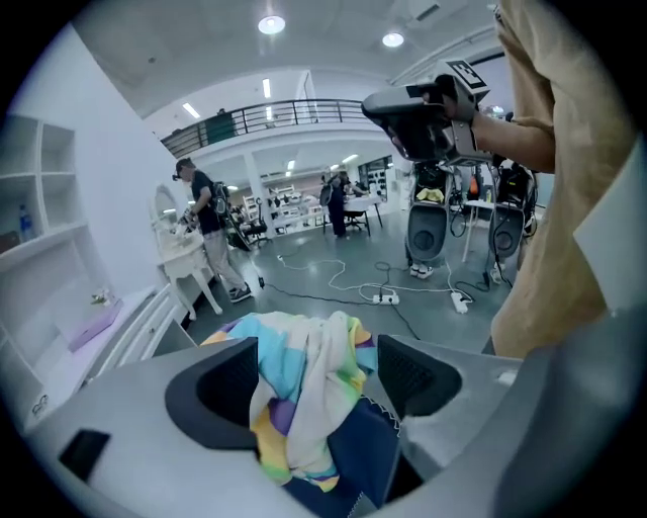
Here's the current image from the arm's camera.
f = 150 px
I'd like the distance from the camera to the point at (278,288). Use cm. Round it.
about 185 cm

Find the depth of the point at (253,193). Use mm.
about 3514 mm

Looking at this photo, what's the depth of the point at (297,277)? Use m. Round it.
about 2.01 m

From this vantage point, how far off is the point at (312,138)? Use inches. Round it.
about 137 in

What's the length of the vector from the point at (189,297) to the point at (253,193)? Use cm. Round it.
about 296 cm

